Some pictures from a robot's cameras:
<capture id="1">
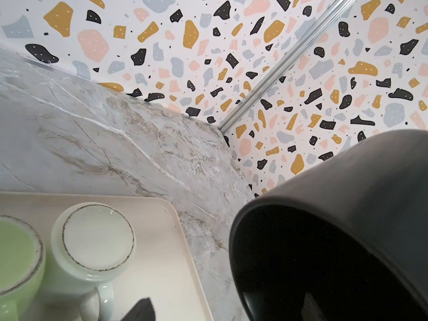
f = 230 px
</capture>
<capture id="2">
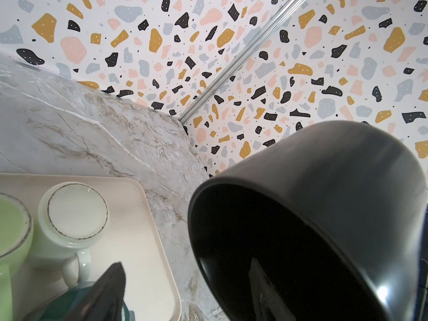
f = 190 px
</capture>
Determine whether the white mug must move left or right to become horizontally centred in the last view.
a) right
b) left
a

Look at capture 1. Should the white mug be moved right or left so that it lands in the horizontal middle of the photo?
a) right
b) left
a

